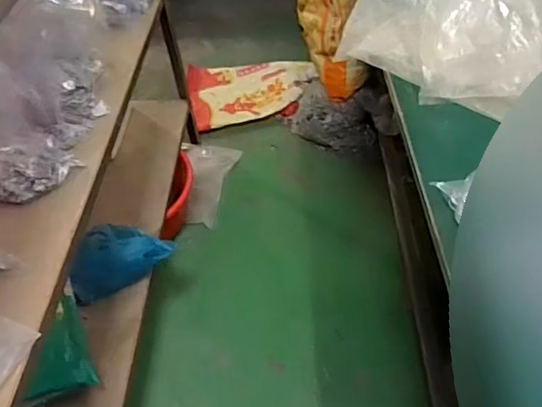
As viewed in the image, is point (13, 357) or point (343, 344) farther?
point (343, 344)

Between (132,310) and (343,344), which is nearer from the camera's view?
(132,310)

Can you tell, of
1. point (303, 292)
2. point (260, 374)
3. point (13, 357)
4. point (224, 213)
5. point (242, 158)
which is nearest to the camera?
point (13, 357)

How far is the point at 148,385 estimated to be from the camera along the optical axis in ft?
4.293

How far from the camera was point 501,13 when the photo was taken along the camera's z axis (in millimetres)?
823

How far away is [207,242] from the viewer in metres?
1.603

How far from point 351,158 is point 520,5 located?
34.53 inches

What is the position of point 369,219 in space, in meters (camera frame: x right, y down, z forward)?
(0.299, 0.049, 1.604)

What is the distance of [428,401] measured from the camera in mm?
1155

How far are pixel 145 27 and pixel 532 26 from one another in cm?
94.4

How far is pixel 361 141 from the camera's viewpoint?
1853 mm

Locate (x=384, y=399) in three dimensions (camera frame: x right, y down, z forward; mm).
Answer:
(256, 443, 1199)

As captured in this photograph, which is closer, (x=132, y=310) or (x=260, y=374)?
(x=132, y=310)

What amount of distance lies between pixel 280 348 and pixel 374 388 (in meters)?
0.283

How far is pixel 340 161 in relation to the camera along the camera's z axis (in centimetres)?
168.7

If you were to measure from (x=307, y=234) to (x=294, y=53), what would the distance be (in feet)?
3.365

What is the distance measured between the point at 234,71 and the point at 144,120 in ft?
2.336

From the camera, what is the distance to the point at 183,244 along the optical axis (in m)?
1.593

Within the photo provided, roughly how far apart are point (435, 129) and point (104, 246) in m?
0.745

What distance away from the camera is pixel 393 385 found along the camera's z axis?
3.989 feet

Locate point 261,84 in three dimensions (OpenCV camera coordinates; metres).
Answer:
(-0.036, -0.467, 2.086)

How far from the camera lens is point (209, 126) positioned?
200.6 centimetres

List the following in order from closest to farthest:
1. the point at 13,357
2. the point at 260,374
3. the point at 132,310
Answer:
the point at 13,357 < the point at 132,310 < the point at 260,374
